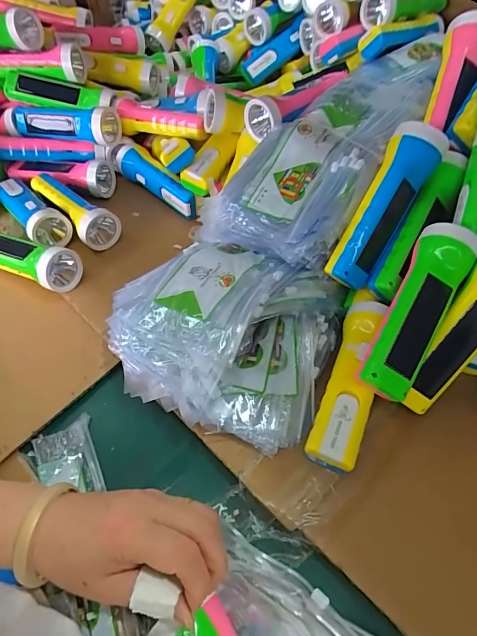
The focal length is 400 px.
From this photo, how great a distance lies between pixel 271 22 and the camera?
687mm

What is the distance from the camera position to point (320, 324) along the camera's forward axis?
0.405 m

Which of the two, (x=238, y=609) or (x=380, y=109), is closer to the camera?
(x=238, y=609)

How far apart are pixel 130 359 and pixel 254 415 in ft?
0.431

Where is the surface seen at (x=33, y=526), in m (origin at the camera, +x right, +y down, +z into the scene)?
(-0.137, 0.140, 0.271)

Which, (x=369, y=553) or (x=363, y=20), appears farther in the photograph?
(x=363, y=20)

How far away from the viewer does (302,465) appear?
35.8cm

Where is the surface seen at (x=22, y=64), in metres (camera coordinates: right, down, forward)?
(-0.337, -0.396, 0.630)

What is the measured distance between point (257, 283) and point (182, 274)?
8.8 cm

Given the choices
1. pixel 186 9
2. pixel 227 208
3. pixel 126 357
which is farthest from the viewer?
pixel 186 9

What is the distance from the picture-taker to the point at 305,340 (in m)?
0.398

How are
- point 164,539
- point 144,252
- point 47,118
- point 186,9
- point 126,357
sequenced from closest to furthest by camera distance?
1. point 164,539
2. point 126,357
3. point 144,252
4. point 47,118
5. point 186,9

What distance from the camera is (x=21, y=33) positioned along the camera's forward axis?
643 mm

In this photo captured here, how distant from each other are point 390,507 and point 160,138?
565mm

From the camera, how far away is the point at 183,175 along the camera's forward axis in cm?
54.3

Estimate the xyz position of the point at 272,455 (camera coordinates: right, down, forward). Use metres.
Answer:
(0.031, 0.123, 0.362)

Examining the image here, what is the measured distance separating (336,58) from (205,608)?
69.4 centimetres

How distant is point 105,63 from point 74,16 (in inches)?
5.56

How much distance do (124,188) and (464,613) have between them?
2.092 feet

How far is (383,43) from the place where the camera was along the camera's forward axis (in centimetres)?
58.3

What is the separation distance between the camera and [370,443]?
37.1 centimetres

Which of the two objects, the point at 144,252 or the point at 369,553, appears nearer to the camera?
the point at 369,553

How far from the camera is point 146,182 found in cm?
61.0
